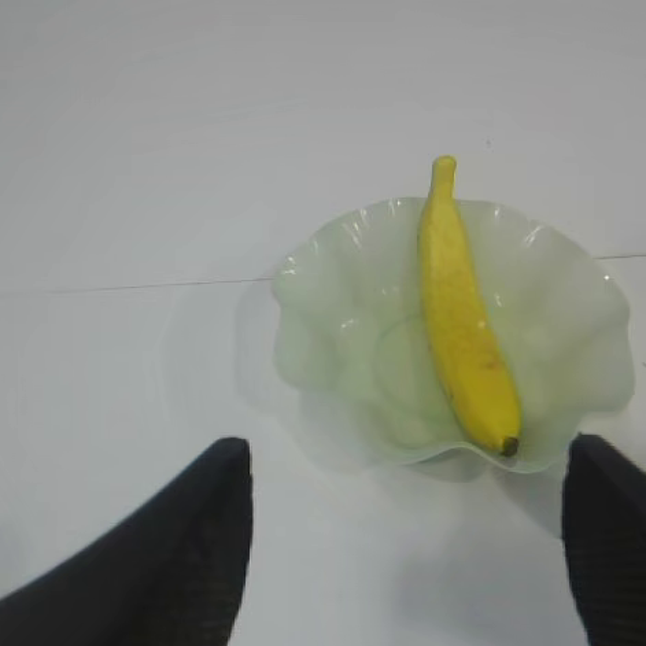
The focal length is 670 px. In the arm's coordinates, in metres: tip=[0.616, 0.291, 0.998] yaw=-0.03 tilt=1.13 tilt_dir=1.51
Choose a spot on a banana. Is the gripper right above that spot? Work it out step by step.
Banana: at (462, 323)
Going straight down, the gripper lands: below the picture
Offset right in the picture ≈ 0.052 m
Offset up in the picture ≈ 0.224 m
Picture right, in the arm's axes = (cos(yaw), sin(yaw)) = (cos(-0.03), sin(-0.03)) = (1.000, -0.030)
Picture up, in the arm's axes = (-sin(yaw), cos(yaw)) = (0.030, 1.000)
Move = offset right × picture right + offset up × picture up = 0.052 × (1.000, -0.030) + 0.224 × (0.030, 1.000) = (0.059, 0.222) m
Target = tip + move = (0.616, 0.291) + (0.059, 0.222) = (0.675, 0.513) m
Distance to move = √(0.059² + 0.222²) = 0.230 m
Lined up (within 0.02 m)? 0.230 ≥ 0.02, so no
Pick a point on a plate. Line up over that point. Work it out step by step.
Plate: at (579, 295)
Going straight down, the gripper lands: below the picture
Offset right in the picture ≈ 0.128 m
Offset up in the picture ≈ 0.246 m
Picture right, in the arm's axes = (cos(yaw), sin(yaw)) = (cos(-0.03), sin(-0.03)) = (1.000, -0.030)
Picture up, in the arm's axes = (-sin(yaw), cos(yaw)) = (0.030, 1.000)
Move = offset right × picture right + offset up × picture up = 0.128 × (1.000, -0.030) + 0.246 × (0.030, 1.000) = (0.135, 0.242) m
Target = tip + move = (0.616, 0.291) + (0.135, 0.242) = (0.751, 0.533) m
Distance to move = √(0.135² + 0.242²) = 0.277 m
Lined up before the move (within 0.02 m)? 0.277 ≥ 0.02, so no
